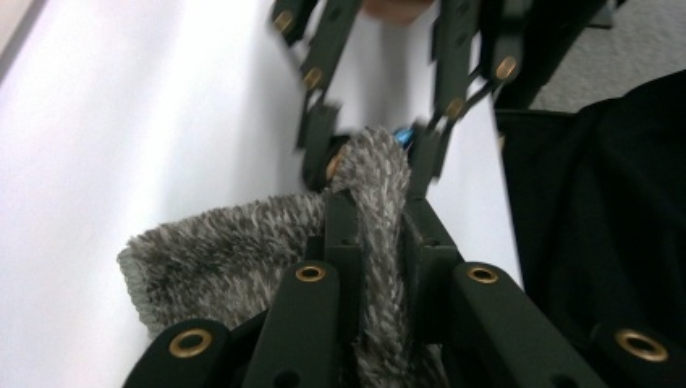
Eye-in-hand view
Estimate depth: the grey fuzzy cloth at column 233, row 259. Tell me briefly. Estimated at 3.9 inches.
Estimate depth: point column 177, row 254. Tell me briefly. Estimated at 3.8 inches.
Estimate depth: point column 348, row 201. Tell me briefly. Estimated at 3.7 inches.
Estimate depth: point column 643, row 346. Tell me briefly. Estimated at 2.1 inches.
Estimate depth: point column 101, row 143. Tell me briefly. Estimated at 7.6 inches.
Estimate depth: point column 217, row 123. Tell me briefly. Estimated at 8.0 inches.
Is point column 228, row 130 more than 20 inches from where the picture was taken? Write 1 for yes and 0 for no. 0
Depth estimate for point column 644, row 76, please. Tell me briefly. Around 41.3 inches.
